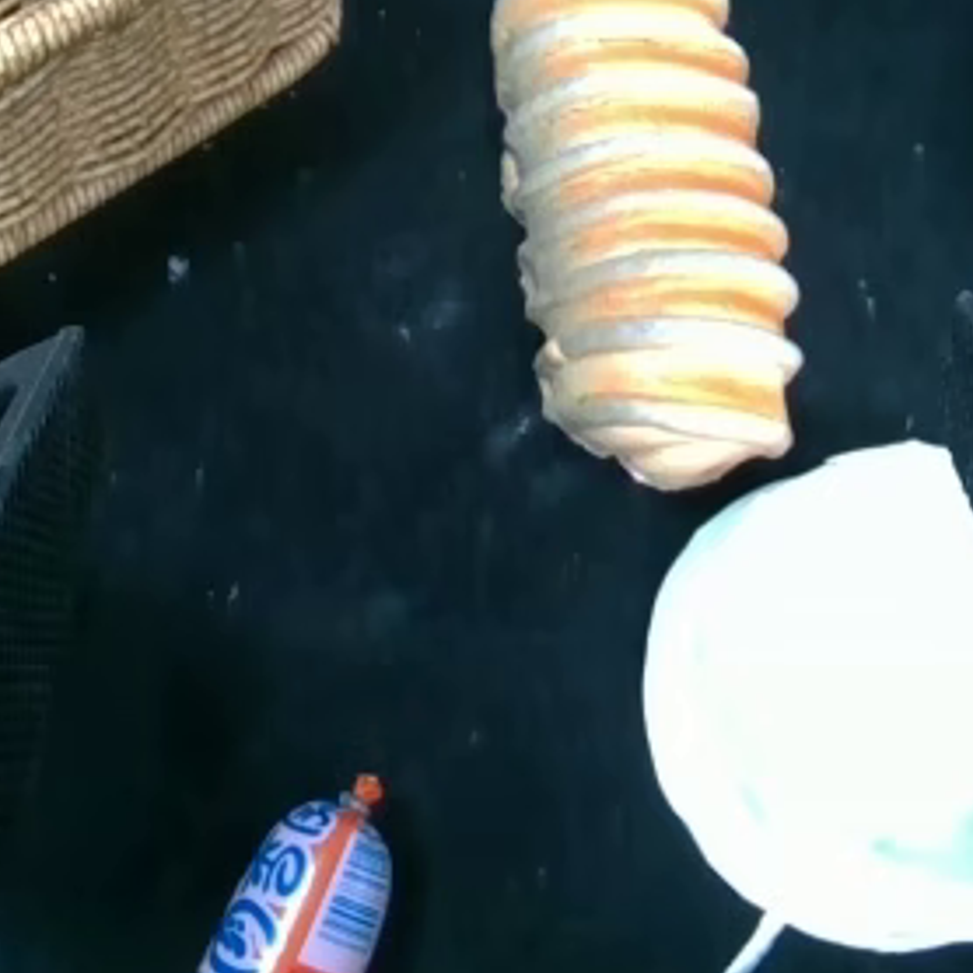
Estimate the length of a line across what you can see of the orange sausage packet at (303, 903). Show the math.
Real size ≈ 2.8 cm
Opposite edges: (244, 876), (380, 940)
Apparent size = √((380 - 244)² + (940 - 876)²) = 150 px
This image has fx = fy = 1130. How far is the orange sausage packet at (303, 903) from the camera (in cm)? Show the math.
Depth = focal length · real size / apparent size = 1130 · 2.8 / 150 = 21.1 cm
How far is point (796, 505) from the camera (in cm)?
26.1
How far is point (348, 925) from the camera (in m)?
0.204
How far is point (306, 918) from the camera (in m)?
0.201
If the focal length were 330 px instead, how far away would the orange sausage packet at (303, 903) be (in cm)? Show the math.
Depth = focal length · real size / apparent size = 330 · 2.8 / 150 = 6.2 cm
